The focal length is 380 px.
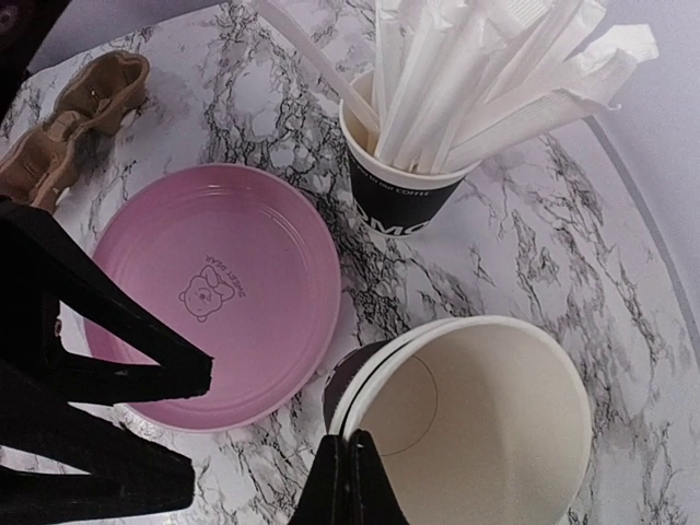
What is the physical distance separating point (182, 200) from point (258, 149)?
0.082 metres

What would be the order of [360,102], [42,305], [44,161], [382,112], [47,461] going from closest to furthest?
[42,305], [382,112], [360,102], [47,461], [44,161]

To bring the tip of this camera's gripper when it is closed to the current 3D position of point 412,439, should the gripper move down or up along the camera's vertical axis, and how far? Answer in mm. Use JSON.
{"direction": "down", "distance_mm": 34}

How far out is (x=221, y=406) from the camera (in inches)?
9.29

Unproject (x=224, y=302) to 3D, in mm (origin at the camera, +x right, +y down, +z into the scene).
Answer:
(-85, 31, 266)

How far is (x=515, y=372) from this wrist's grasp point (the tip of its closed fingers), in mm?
68

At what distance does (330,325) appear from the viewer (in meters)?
0.239

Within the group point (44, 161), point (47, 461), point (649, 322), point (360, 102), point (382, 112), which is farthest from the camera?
point (44, 161)

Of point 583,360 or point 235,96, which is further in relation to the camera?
point 235,96

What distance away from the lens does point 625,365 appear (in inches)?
10.06

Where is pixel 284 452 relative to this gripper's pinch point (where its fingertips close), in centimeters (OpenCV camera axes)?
(-4.0, 8.0, 14.1)

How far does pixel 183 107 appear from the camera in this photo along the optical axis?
1.113ft

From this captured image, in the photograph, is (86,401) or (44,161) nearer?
(86,401)

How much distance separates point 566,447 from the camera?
0.105m

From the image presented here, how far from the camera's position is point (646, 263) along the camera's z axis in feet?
0.951

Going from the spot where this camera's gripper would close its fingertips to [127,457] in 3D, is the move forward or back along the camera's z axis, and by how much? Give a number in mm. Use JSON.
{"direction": "back", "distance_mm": 36}

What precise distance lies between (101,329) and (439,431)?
0.245m

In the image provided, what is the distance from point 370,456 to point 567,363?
7.1 cm

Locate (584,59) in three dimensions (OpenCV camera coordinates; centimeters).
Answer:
(6.9, -5.7, 8.1)

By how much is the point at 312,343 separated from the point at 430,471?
123 mm

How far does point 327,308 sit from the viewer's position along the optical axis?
0.250 metres

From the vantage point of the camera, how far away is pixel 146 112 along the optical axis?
1.112 feet

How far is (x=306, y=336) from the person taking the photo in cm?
25.3

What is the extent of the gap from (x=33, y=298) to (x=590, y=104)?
17.1 centimetres

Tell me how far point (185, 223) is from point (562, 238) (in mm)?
322

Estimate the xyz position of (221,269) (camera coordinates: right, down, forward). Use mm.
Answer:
(-90, 7, 274)

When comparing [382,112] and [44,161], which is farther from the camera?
[44,161]
